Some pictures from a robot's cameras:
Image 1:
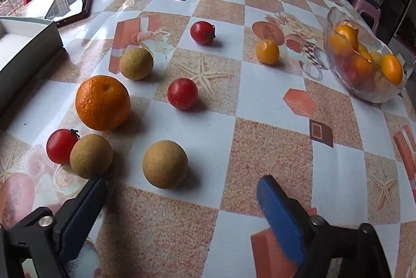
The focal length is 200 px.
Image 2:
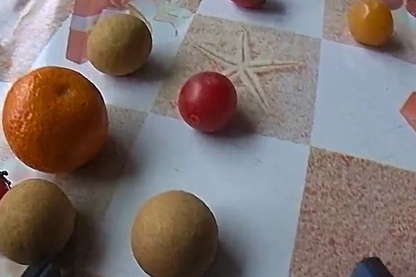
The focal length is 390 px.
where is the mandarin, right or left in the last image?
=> left
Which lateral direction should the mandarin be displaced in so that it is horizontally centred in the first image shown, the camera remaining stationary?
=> right
